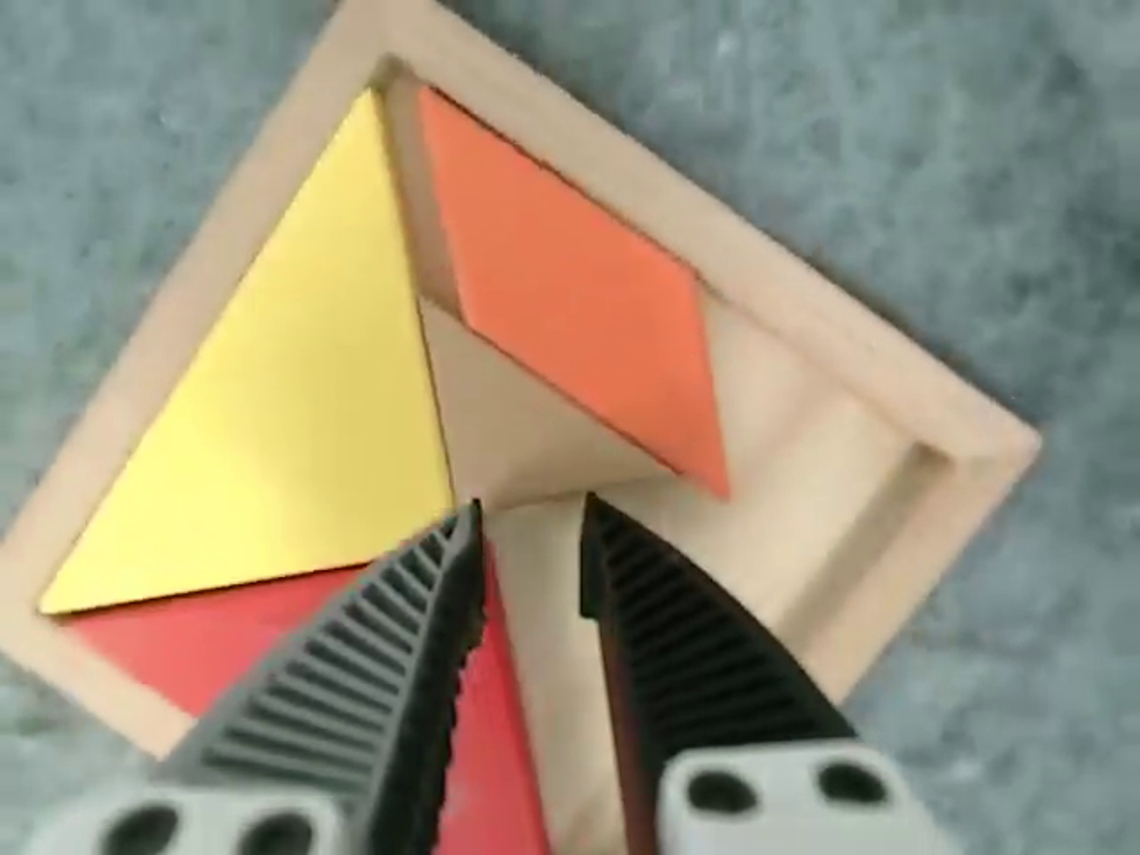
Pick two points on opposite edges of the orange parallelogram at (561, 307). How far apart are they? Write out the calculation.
True span ~ 2.4 cm
Edge pixels: (522, 364), (621, 222)
Span in pixels = sqrt((621 - 522)**2 + (364 - 222)**2) = 173 px
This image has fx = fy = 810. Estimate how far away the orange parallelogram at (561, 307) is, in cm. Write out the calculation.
Distance from the camera = focal length * true span / span in pixels = 810 * 2.4 / 173 = 11.2 cm
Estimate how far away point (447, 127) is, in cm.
11.1
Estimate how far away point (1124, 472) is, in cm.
11.3
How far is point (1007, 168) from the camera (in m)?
0.110
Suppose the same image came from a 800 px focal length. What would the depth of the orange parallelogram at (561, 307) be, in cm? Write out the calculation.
Distance from the camera = focal length * true span / span in pixels = 800 * 2.4 / 173 = 11.1 cm
